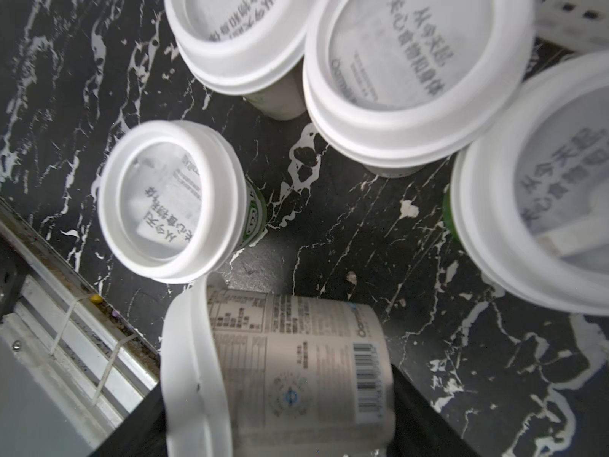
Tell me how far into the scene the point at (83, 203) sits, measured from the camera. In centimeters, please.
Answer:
around 21.6 cm
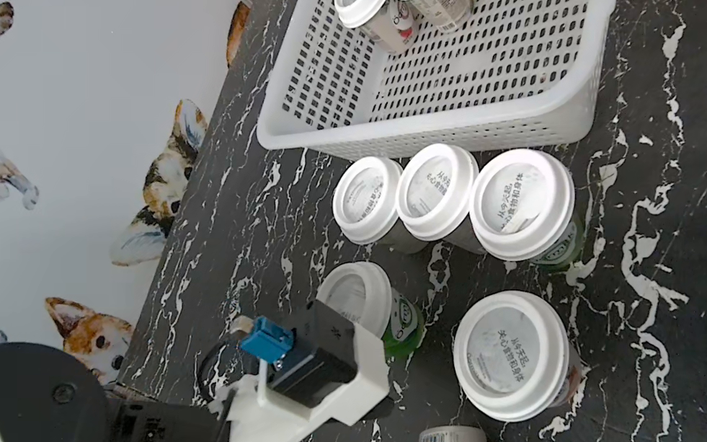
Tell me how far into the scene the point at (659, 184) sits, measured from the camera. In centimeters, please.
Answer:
around 31.3 cm
